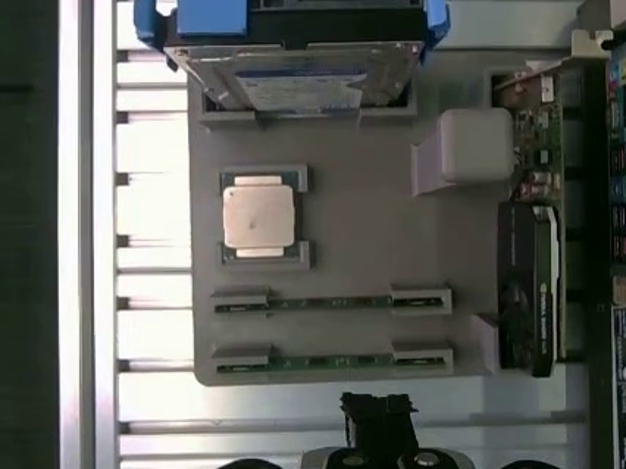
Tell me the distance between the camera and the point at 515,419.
Approximately 37.3 cm.
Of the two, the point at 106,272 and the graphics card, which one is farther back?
I think the point at 106,272.
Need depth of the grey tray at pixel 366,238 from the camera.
About 36.6 cm from the camera.
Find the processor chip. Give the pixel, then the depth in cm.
259,215, 35.5 cm
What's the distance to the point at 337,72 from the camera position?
Somewhere near 25.3 cm.
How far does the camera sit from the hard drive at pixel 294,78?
About 26.4 cm from the camera.
